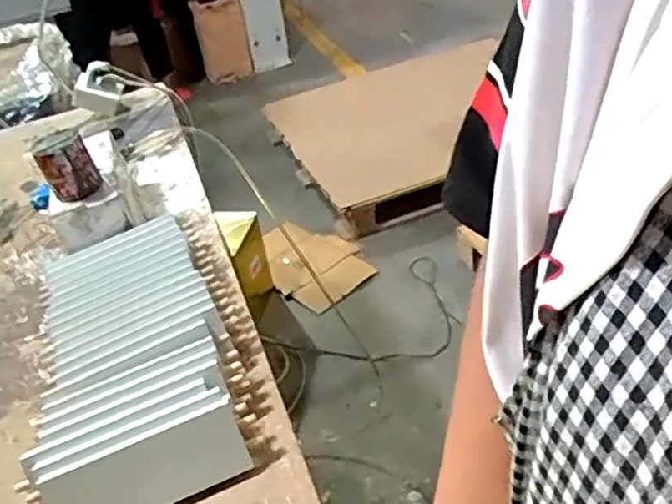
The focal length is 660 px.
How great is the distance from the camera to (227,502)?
0.576 metres

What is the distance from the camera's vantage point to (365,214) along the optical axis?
2.294 m

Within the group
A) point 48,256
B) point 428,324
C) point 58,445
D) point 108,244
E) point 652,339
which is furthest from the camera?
point 428,324

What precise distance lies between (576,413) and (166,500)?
1.543 ft

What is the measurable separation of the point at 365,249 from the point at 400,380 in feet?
2.070

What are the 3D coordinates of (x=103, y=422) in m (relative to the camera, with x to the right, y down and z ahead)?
(-0.217, 0.160, 0.609)

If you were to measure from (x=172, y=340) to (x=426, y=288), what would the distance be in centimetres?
149.3

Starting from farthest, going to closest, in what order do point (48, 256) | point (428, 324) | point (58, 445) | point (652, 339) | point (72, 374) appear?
point (428, 324) → point (48, 256) → point (72, 374) → point (58, 445) → point (652, 339)

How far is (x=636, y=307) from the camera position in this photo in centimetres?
20.3

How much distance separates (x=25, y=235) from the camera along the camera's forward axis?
1.070 metres

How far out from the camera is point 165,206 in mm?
1031

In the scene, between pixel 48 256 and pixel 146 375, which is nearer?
pixel 146 375

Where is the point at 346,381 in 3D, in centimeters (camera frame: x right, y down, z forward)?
(2.6, 35.1, 179.7)

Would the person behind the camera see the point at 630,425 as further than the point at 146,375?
No

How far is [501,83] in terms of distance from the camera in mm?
354

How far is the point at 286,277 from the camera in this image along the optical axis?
2190mm

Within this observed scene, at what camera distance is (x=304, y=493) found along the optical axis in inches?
22.53

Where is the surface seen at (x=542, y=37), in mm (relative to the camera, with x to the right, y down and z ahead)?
(75, -79, 248)

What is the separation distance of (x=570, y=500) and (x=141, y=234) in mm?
712

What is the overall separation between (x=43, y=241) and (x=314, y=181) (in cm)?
180.4

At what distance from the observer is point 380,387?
1.749 metres
